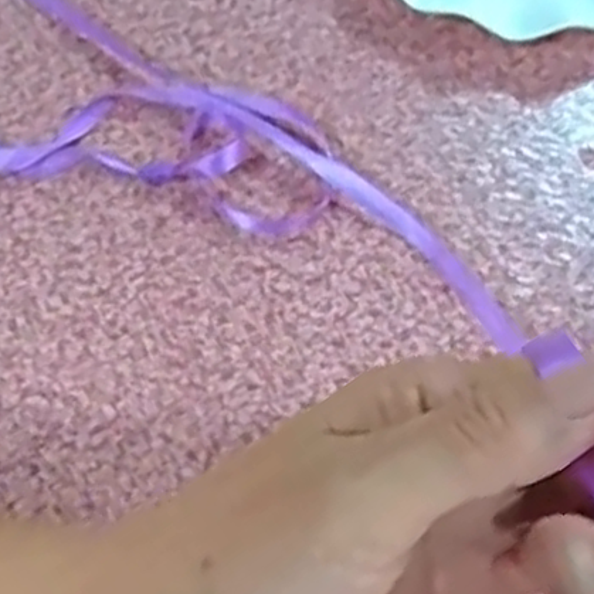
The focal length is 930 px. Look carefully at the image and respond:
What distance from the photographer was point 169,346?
388 mm

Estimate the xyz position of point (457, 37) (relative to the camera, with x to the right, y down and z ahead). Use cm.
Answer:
(7.7, -12.4, 44.3)

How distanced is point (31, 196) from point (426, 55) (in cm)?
19.3

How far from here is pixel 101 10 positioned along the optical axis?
1.499 feet

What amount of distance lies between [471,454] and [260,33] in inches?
12.33

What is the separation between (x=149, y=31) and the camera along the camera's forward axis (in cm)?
45.3

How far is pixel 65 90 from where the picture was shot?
442 millimetres

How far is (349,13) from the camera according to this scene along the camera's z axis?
451 mm

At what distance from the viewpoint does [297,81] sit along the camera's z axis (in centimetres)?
43.8

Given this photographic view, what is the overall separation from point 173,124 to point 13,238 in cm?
8.7

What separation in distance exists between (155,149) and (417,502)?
27.8 cm

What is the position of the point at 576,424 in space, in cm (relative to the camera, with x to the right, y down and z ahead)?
(5.8, 2.6, 18.7)

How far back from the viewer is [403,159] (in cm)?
41.9

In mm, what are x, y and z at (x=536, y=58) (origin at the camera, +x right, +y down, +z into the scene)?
(114, -113, 436)

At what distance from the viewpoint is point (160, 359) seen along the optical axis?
38.5 centimetres

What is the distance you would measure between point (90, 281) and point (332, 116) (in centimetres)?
13.2

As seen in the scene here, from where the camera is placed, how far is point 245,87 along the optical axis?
0.439 m

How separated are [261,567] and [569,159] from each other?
0.285 metres
